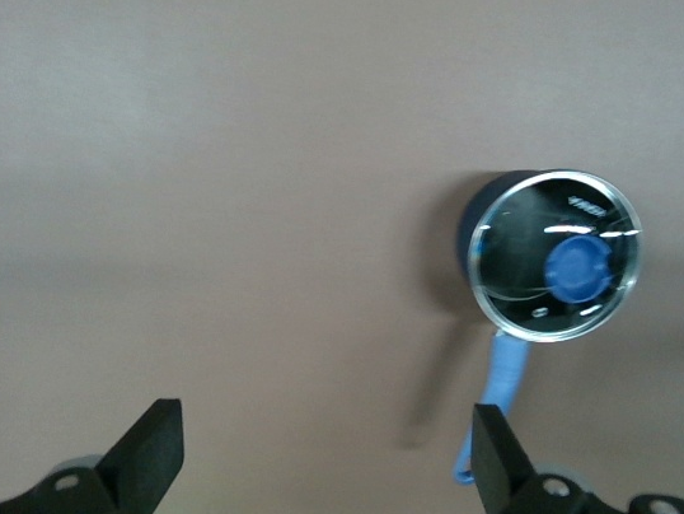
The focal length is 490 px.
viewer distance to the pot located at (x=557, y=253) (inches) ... 16.8
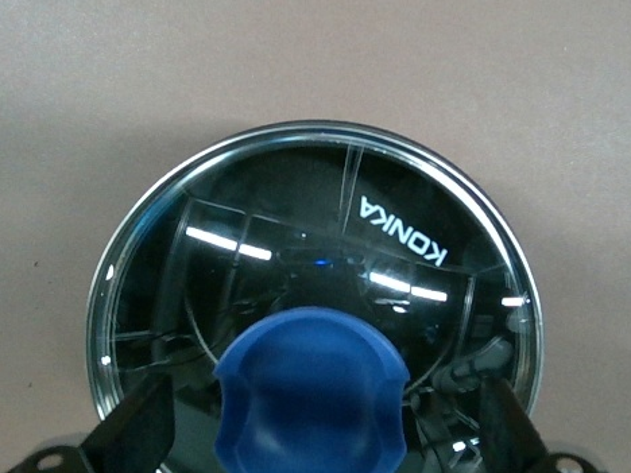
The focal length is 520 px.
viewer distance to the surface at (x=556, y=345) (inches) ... 11.0
